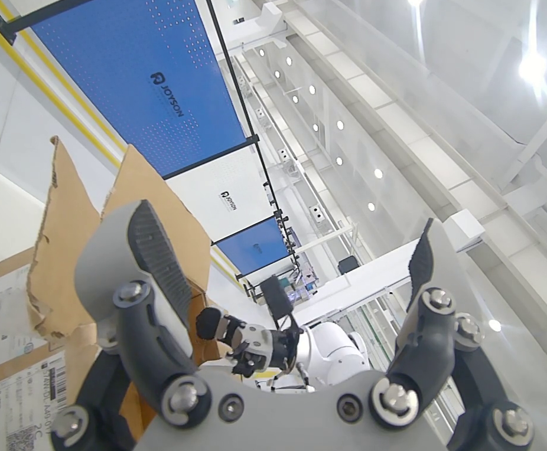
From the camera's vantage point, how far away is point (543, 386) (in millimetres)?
6089

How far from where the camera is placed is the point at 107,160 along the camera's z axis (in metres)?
2.220

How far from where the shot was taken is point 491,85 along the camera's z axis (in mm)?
5800

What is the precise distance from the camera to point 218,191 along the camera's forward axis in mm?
3171

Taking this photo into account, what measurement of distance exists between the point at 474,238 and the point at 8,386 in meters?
8.130

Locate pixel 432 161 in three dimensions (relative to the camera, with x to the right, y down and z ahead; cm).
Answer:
(443.7, -178.9, 751.1)

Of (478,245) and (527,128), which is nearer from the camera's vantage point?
(527,128)

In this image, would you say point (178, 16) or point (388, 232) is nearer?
point (178, 16)

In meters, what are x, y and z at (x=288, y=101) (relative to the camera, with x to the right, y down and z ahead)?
(0.579, -4.768, 10.578)

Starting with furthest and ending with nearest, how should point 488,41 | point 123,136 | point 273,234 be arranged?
1. point 488,41
2. point 273,234
3. point 123,136

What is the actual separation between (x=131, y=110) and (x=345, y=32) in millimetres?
9449

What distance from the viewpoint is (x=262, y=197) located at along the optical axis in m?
3.497

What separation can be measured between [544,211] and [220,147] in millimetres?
7941

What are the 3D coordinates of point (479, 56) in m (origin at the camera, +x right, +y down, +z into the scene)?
(4.652, -3.813, 5.685)

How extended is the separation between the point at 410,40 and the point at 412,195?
4395 mm

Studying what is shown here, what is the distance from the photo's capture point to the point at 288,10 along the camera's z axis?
9849 millimetres

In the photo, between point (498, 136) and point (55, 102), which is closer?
point (55, 102)

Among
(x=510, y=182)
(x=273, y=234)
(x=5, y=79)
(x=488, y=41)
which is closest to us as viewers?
(x=5, y=79)

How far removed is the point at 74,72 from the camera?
1.837m

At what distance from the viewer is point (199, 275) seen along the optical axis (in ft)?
1.854

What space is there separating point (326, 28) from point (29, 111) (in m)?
10.473

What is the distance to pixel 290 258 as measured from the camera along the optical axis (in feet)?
17.575

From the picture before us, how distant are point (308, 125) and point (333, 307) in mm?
6740
